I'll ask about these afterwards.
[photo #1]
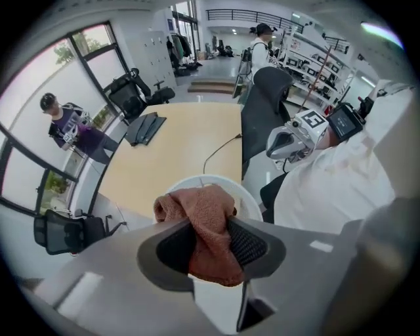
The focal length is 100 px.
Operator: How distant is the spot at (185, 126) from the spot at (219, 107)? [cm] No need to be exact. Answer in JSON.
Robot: {"estimate_cm": 35}
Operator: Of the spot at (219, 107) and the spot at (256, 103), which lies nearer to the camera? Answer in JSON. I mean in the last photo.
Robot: {"estimate": "spot at (256, 103)"}
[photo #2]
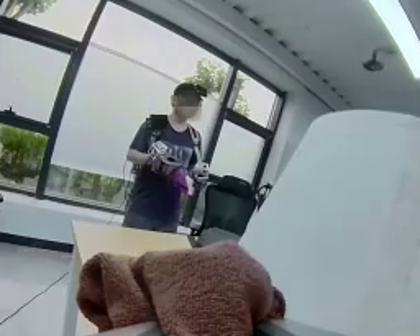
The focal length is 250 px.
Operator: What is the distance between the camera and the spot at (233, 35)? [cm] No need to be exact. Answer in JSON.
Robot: {"estimate_cm": 275}
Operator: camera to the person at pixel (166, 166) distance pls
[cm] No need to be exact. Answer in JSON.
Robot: {"estimate_cm": 144}
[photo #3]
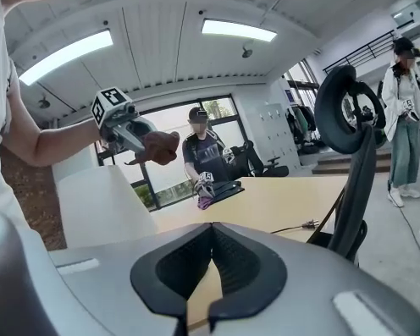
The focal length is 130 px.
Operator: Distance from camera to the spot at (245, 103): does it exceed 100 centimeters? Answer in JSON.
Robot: {"estimate": true}
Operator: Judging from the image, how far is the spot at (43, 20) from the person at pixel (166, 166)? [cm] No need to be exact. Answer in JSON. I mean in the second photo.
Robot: {"estimate_cm": 208}
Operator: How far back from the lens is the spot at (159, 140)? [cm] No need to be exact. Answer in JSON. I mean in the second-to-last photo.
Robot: {"estimate_cm": 158}
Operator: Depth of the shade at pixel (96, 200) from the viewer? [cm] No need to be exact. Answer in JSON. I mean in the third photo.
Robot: {"estimate_cm": 19}
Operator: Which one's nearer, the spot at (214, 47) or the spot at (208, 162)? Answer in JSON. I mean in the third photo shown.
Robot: {"estimate": "spot at (208, 162)"}
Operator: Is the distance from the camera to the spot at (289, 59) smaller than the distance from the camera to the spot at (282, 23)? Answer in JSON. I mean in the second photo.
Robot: {"estimate": false}
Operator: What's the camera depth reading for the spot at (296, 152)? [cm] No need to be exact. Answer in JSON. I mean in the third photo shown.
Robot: {"estimate_cm": 293}
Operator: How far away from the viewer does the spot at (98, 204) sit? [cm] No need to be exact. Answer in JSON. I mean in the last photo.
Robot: {"estimate_cm": 19}
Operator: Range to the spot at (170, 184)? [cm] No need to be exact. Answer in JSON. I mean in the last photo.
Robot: {"estimate_cm": 280}
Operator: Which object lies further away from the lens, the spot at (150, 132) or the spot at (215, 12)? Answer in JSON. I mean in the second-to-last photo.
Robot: {"estimate": "spot at (215, 12)"}
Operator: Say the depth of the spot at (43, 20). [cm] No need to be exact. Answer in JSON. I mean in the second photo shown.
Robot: {"estimate_cm": 201}
